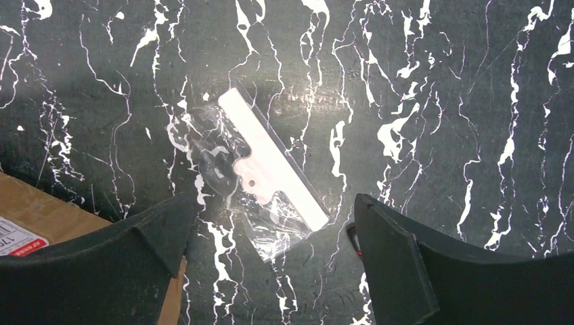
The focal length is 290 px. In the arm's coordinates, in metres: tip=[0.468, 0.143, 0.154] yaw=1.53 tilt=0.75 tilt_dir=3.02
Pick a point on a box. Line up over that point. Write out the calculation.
Box: at (49, 220)
Going straight down, the gripper lands at: (267, 167)
Gap right in the image ≈ -0.161 m
Gap up in the image ≈ -0.031 m
Image right, in the arm's axes = (cos(yaw), sin(yaw)) = (cos(1.53), sin(1.53)) = (0.041, 0.999)
Image up, in the arm's axes = (-sin(yaw), cos(yaw)) = (-0.999, 0.041)
Move = gap right * image right + gap up * image up = -0.161 * (0.041, 0.999) + (-0.031) * (-0.999, 0.041) = (0.024, -0.162) m
Target = tip + move = (0.468, 0.143) + (0.024, -0.162) = (0.492, -0.019) m
Length of the move = sqrt(0.024^2 + (-0.162)^2) = 0.164 m
Lined up before moving (within 0.02 m)? 0.164 >= 0.02, so no
